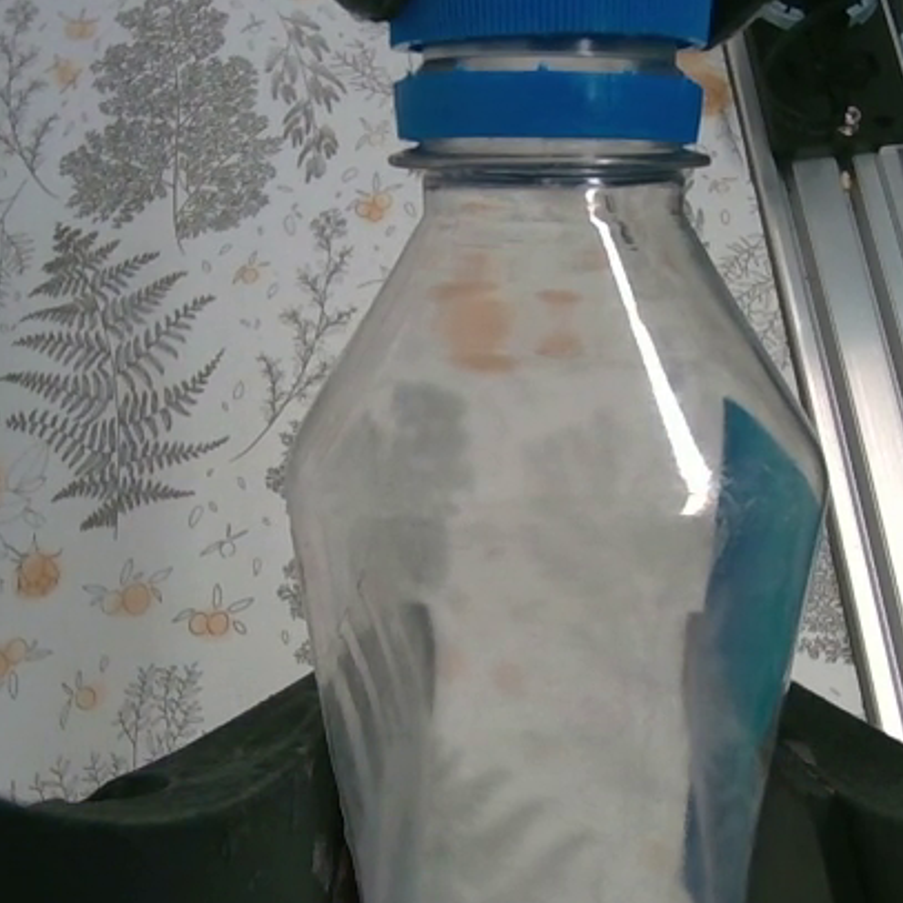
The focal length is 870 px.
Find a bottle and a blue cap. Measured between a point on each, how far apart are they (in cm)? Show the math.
Bottle: at (555, 480), depth: about 7.4 cm
Blue cap: at (458, 103), depth: about 7.3 cm
Gap across the image: about 3.3 cm
Depth gap = 7.4 - 7.3 = 0.1 cm
Distance = sqrt(gap across the image^2 + depth gap^2) = sqrt(3.3^2 + 0.1^2) = 3.3 cm
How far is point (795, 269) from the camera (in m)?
0.403
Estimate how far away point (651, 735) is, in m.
0.080
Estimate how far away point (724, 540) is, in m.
0.077
